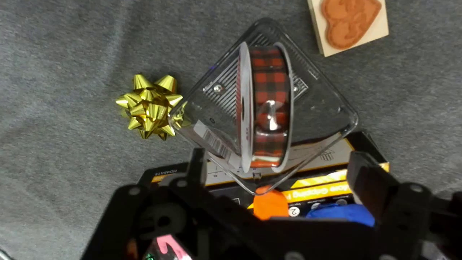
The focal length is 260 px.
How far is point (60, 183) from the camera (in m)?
0.321
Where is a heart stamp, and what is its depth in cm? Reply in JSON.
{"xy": [349, 22], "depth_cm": 20.4}
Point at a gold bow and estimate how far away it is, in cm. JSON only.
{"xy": [149, 106], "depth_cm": 24.2}
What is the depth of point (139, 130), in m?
0.263
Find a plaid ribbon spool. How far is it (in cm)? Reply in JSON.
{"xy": [271, 79], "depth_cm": 15.6}
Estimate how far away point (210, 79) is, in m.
0.249
